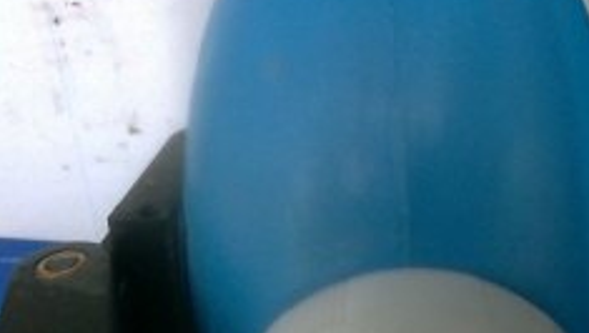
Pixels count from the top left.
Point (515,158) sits 6.5cm from the camera.
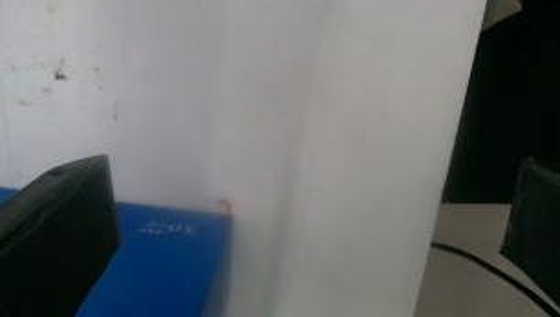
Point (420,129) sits 25.6cm from the camera.
